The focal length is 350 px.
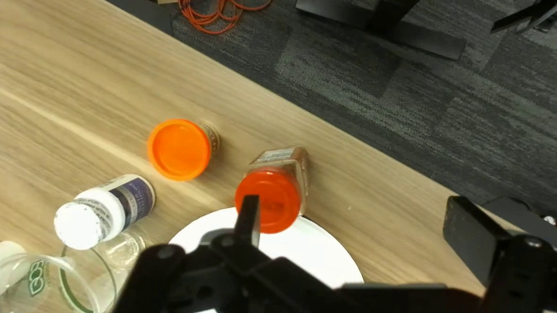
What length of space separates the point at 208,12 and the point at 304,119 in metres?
1.221

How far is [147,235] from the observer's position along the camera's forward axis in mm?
364

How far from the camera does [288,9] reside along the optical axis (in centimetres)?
132.9

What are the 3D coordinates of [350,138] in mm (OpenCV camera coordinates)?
(66, -16, 316)

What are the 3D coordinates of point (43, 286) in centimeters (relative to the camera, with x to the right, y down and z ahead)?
(-20.9, 11.7, 31.5)

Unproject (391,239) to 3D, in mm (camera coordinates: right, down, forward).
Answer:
(108, 79, 327)

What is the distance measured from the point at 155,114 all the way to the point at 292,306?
29.6 centimetres

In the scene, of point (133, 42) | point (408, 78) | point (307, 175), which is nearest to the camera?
point (307, 175)

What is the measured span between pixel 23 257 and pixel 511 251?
0.315 metres

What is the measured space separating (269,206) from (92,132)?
0.229m

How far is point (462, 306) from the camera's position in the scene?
86mm

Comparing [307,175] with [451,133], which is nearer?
[307,175]

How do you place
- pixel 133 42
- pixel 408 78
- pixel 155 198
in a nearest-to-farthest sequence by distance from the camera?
pixel 133 42 → pixel 155 198 → pixel 408 78

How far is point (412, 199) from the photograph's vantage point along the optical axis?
0.318 metres

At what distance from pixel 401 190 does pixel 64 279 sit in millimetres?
329

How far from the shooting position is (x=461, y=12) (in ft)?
4.089

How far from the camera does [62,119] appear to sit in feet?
1.160

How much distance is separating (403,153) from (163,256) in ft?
4.489

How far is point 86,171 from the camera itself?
0.360 meters

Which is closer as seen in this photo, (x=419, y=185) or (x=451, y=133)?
(x=419, y=185)

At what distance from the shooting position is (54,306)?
15.66 inches

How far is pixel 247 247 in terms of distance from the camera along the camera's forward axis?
113 mm

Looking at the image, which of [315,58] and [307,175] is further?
[315,58]
